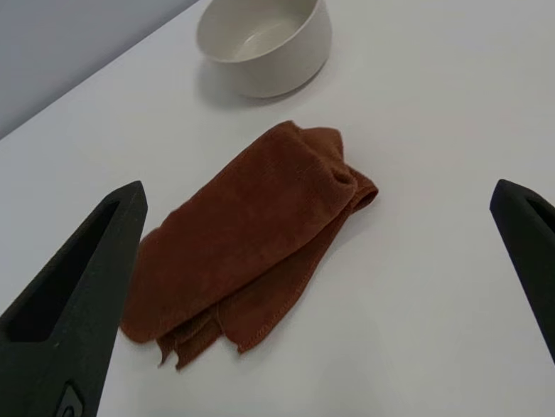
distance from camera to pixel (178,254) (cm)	30.8
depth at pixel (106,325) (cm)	9.1
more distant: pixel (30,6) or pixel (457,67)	pixel (30,6)
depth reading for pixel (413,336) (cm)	26.4
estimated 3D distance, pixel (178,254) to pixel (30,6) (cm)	35.0
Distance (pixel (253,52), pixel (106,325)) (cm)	37.8
